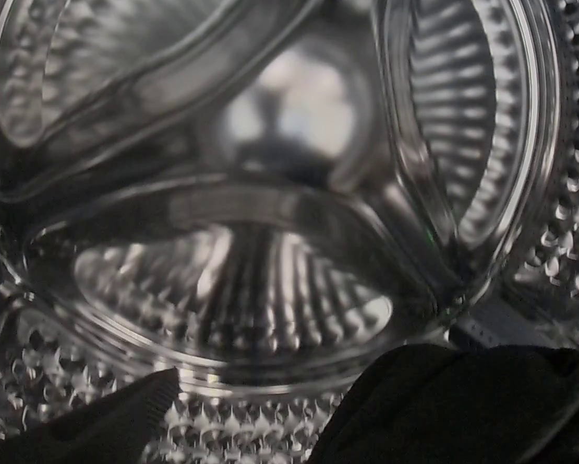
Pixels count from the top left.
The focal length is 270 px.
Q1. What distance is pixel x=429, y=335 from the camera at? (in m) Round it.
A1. Around 0.26 metres.

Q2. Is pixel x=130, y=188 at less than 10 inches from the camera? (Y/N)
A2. Y

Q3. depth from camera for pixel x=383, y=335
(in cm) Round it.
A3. Somewhere near 26 centimetres.

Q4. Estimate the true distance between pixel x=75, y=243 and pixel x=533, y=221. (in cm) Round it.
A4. The distance is about 41 centimetres.

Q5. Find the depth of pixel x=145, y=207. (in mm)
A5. About 171 millimetres.

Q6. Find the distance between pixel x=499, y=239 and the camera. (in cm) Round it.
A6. It's about 24 centimetres away.

